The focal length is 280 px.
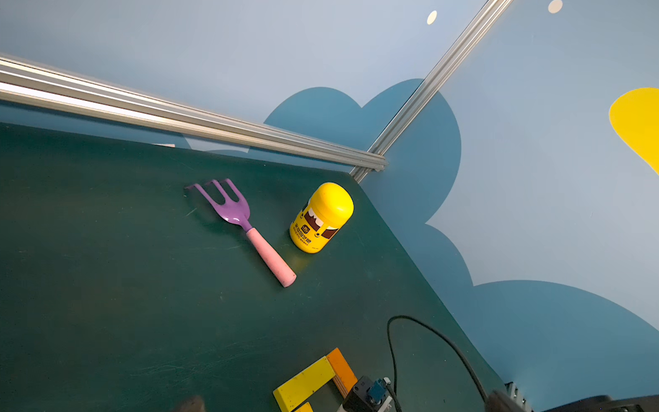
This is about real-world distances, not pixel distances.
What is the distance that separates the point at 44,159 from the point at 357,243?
49.4 cm

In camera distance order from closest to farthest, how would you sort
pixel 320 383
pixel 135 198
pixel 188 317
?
pixel 188 317 < pixel 320 383 < pixel 135 198

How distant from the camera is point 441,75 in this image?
2.310 feet

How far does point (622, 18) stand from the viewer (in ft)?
1.741

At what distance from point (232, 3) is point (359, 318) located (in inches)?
18.46

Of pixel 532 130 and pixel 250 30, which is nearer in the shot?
pixel 250 30

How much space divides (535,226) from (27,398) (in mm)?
802

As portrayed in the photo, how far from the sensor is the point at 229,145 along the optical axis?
1.771ft

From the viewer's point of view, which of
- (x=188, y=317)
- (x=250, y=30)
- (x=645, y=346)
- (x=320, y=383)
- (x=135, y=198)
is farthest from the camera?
(x=645, y=346)

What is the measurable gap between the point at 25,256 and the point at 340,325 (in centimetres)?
36.7

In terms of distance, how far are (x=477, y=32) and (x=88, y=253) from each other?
802 mm

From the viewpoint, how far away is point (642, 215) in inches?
19.88

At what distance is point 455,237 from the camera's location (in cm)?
70.9

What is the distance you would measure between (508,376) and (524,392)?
1.76 inches

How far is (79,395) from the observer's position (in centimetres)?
23.0

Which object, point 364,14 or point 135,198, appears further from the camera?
point 364,14

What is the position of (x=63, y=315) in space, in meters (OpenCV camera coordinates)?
(-0.238, 0.092, 0.259)

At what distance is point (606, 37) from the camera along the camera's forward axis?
544 mm

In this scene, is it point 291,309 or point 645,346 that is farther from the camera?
point 645,346

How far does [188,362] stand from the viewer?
28.8 cm

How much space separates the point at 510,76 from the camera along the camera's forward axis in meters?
0.638

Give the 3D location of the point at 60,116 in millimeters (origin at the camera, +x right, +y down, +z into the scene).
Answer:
(-331, -101, 379)

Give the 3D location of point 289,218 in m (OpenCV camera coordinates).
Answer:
(-0.074, 0.025, 0.535)
